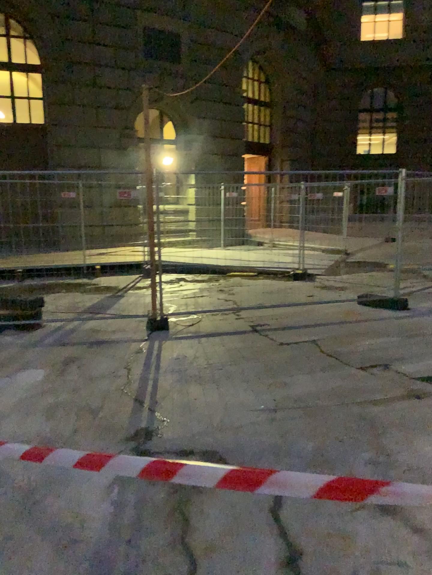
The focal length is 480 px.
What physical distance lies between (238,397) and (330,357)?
1.49 meters

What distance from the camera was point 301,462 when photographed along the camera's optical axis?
2.89 metres

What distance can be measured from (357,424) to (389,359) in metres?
1.63

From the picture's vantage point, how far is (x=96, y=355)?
195 inches

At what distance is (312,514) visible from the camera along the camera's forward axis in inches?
93.2

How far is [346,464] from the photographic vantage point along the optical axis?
2.85 meters

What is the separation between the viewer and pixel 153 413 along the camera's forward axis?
357 cm

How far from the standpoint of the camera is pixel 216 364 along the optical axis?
4.72 metres

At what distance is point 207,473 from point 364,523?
1651 mm

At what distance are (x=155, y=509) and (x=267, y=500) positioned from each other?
1.91 feet

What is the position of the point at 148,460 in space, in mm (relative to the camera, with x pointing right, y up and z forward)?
(-149, -403, 1073)

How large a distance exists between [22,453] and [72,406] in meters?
2.59

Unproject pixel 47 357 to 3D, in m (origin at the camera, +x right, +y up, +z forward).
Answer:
(-1.72, -0.78, 4.90)

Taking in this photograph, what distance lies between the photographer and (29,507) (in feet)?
8.03

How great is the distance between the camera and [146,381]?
4.22 meters

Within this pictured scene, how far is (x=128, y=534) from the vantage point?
223cm

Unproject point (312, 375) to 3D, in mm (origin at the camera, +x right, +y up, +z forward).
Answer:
(896, -863, 4387)
